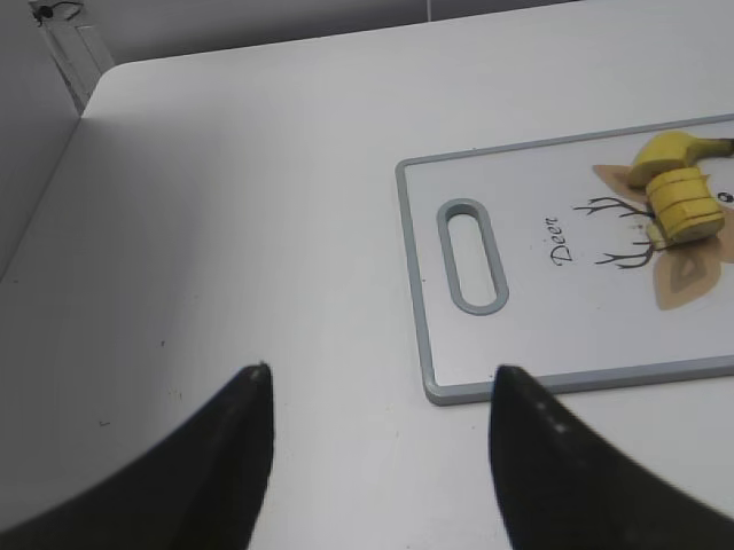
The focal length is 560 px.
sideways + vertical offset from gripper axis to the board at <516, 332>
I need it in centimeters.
right: 9.2; down: 10.2
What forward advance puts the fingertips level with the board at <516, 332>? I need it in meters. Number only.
0.228
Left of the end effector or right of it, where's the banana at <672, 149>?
right
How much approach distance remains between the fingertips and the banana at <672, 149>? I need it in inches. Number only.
12.6
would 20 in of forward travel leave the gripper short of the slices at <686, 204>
No
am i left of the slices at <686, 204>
Yes
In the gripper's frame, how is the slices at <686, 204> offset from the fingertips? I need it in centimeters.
right: 21.0; down: 2.8; forward: 27.3
